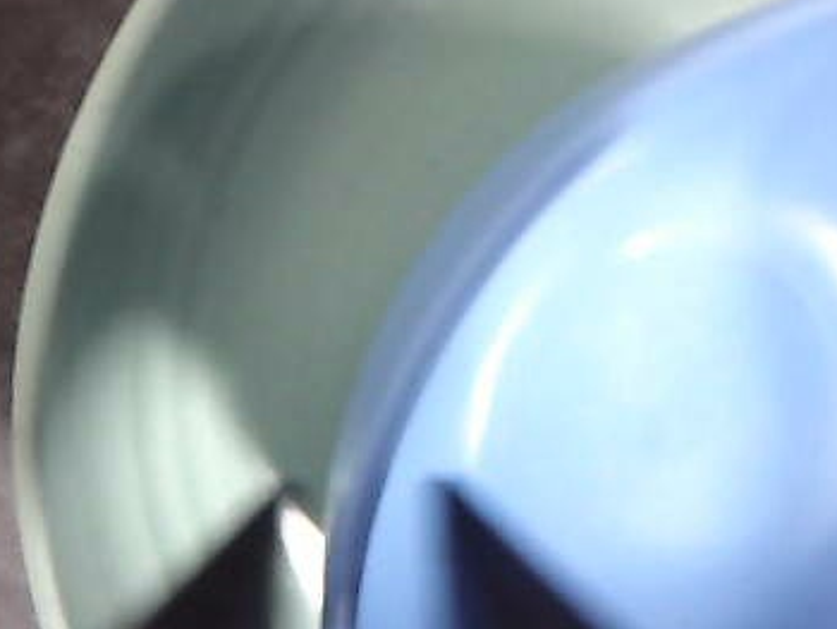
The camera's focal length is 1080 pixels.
(1) I need to center on the bowl @ [780, 393]. Shift left or right?
Solution: right
(2) Identify whether the plate @ [300, 151] is left or right of the gripper in the image.
Solution: left
(3) Going 20 mm along the direction the fingers point: short of the bowl @ [780, 393] still?
Solution: Yes
(4) Tell me the along-axis distance from the gripper's tips to the plate @ [300, 151]. In millimetres, please. A rough figure will do. Digits only.
Solution: 39
(5) Up or down in my own frame, to aim at the plate @ [300, 151]?
Solution: up
